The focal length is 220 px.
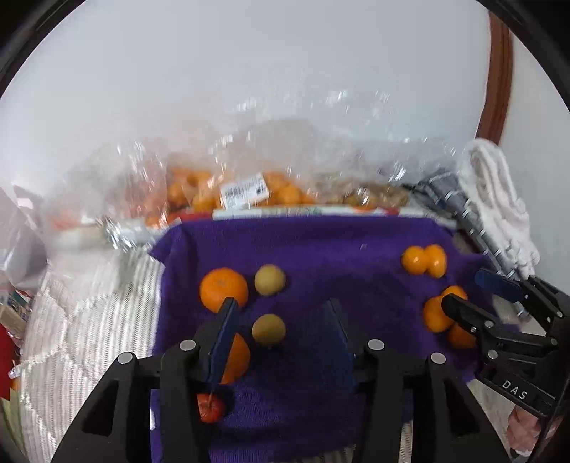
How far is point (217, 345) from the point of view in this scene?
0.076m

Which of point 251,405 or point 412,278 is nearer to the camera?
point 251,405

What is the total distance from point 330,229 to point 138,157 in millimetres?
255

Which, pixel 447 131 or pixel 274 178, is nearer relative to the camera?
pixel 274 178

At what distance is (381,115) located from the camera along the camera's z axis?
0.262m

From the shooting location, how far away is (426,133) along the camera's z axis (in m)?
0.312

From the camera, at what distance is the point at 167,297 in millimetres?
148

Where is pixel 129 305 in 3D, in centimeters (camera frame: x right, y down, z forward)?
(-15.2, 5.8, 17.4)

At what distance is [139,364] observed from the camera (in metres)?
0.064

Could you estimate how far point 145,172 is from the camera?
8.64 inches

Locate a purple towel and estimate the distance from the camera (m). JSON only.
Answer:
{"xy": [321, 256], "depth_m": 0.231}

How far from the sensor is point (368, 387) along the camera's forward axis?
6.1 cm

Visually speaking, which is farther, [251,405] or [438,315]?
[438,315]

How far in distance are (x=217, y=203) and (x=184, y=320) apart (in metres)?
0.158

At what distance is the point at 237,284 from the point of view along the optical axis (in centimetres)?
17.1

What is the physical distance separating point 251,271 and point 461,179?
0.419 meters

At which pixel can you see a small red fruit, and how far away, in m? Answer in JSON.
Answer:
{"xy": [211, 408], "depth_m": 0.108}

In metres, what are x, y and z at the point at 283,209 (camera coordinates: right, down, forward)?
(0.002, -0.042, 0.244)

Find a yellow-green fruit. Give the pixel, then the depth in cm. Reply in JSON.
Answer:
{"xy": [268, 329], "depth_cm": 15.4}

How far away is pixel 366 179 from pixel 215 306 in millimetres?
259

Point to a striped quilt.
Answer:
[89,321]
